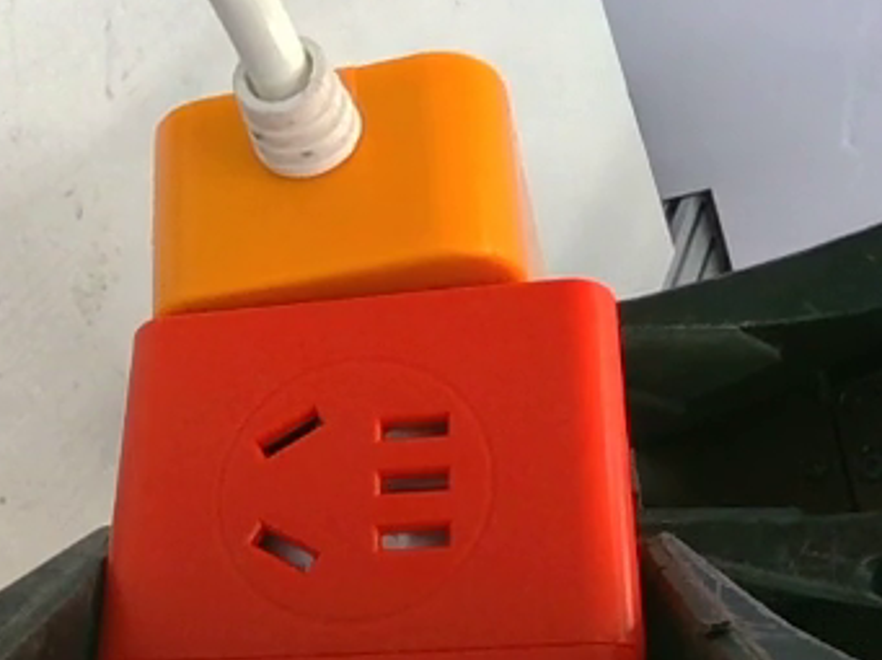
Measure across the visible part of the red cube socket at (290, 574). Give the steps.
Physical size ≈ 5.6 cm
Endpoints: (106, 582), (633, 562)
Size in the image = √((633 − 106)² + (582 − 562)²) = 527 px
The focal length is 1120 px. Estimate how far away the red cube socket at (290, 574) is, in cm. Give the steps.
Distance = focal length × physical size ÷ size in the image = 1120 × 5.6 ÷ 527 = 11.9 cm
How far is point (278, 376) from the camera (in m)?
0.127
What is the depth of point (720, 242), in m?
0.801
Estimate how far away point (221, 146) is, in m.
0.141
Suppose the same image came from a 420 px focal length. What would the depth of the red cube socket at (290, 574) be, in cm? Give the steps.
Distance = focal length × physical size ÷ size in the image = 420 × 5.6 ÷ 527 = 4.5 cm
